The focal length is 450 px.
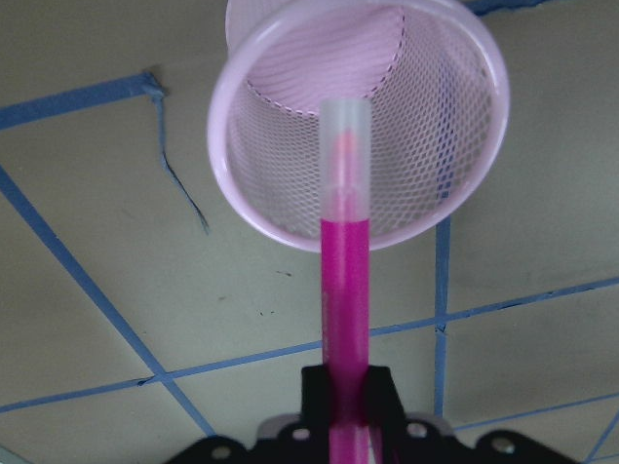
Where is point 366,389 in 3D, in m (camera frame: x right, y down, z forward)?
(0.018, 0.049, 0.142)

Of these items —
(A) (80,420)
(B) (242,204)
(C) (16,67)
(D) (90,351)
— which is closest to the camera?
(B) (242,204)

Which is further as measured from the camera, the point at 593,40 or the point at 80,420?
the point at 80,420

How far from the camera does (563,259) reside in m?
0.344

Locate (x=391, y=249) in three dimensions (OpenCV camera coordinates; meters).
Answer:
(0.056, 0.012, 0.312)

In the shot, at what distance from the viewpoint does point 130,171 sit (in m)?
0.246

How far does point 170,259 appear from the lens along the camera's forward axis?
295mm

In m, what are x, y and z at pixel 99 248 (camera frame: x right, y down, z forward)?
(-0.129, 0.010, 0.281)

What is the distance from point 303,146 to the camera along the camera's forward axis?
8.07 inches

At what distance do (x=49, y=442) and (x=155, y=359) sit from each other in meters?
0.182

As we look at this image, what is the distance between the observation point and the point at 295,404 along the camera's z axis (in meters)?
0.449

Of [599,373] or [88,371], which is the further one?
[599,373]

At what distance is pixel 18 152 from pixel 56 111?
0.034 metres

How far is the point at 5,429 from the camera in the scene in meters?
0.416

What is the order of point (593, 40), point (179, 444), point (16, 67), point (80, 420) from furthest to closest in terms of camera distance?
1. point (179, 444)
2. point (80, 420)
3. point (593, 40)
4. point (16, 67)

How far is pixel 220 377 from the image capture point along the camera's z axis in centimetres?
39.9

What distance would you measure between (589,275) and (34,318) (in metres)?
0.420

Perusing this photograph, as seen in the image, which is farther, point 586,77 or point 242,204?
point 586,77

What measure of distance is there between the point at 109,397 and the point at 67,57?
0.305 metres

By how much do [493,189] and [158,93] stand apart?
0.205 m

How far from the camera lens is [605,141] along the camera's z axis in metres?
0.271

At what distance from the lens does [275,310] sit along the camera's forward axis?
0.344 meters

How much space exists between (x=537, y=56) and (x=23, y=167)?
27.0cm
